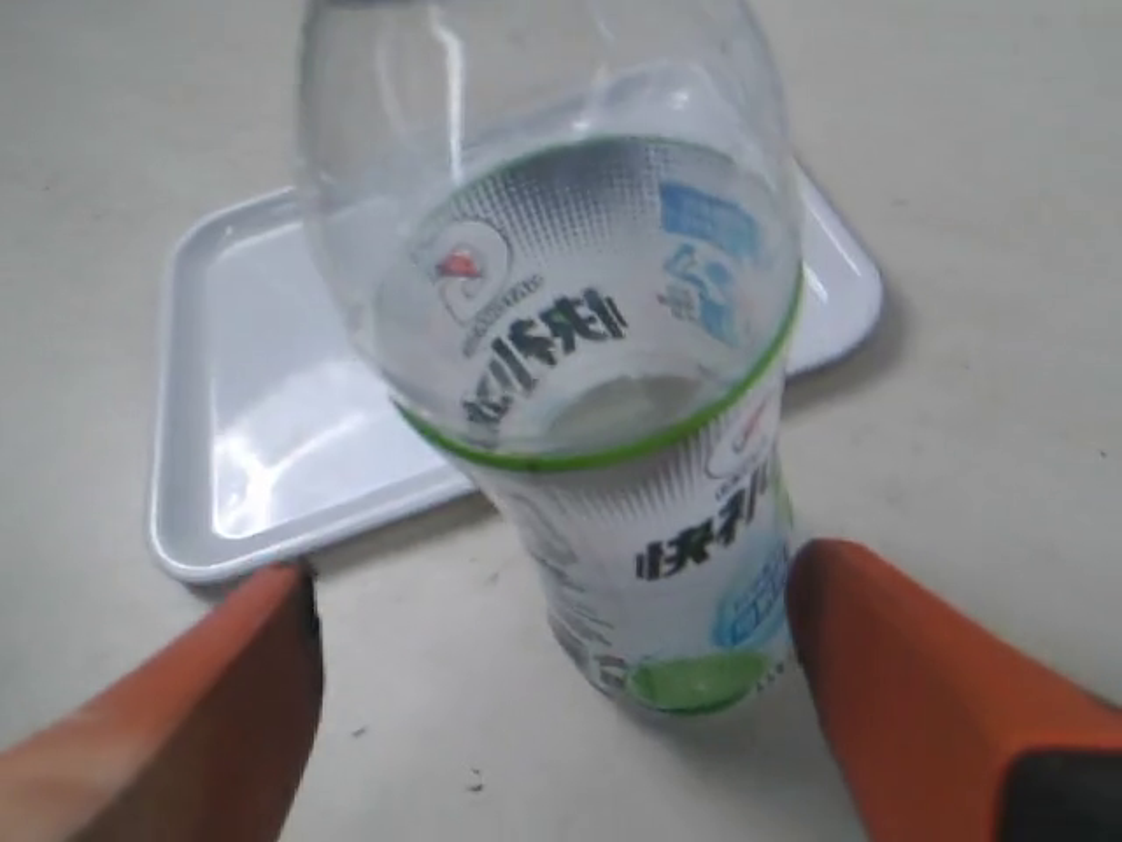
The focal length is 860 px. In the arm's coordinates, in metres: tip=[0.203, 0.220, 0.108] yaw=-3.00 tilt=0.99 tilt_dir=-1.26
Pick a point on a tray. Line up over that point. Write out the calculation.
Tray: at (246, 441)
Where the gripper would land: (674, 807)
Gap right in the picture ≈ -0.158 m
Gap up in the picture ≈ 0.135 m
Picture right, in the arm's axes = (cos(yaw), sin(yaw)) = (cos(-3.00), sin(-3.00)) = (-0.990, -0.141)
Picture up, in the arm's axes = (-sin(yaw), cos(yaw)) = (0.141, -0.990)
Move = gap right × picture right + gap up × picture up = -0.158 × (-0.990, -0.141) + 0.135 × (0.141, -0.990) = (0.175, -0.111) m
Target = tip + move = (0.203, 0.220) + (0.175, -0.111) = (0.378, 0.109) m
Distance to move = √(0.175² + (-0.111)²) = 0.207 m
Lined up before the move (within 0.02 m)? 0.207 ≥ 0.02, so no
